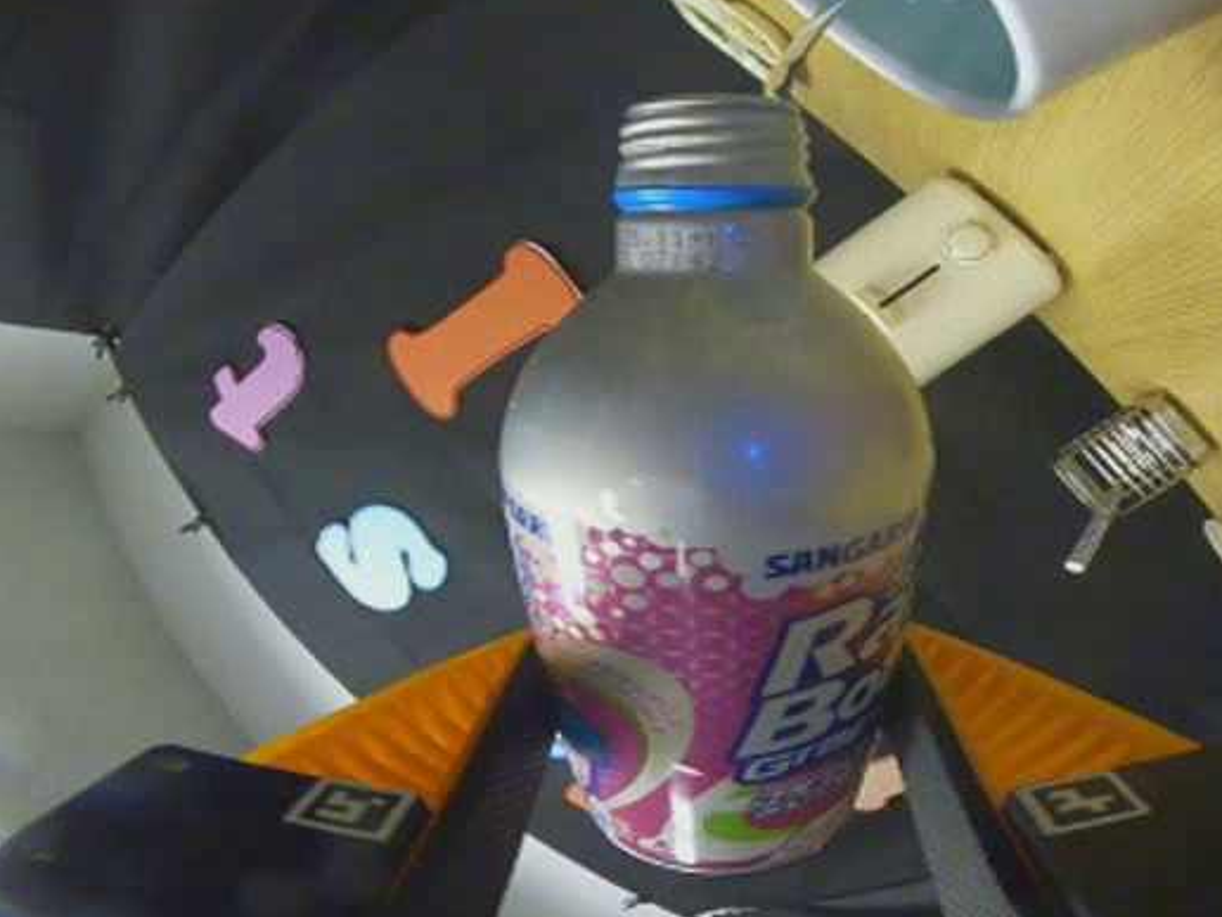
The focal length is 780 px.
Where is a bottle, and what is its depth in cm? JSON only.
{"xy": [711, 451], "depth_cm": 9.1}
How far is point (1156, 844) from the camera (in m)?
0.06
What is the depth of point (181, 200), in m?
0.81
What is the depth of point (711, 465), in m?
0.09
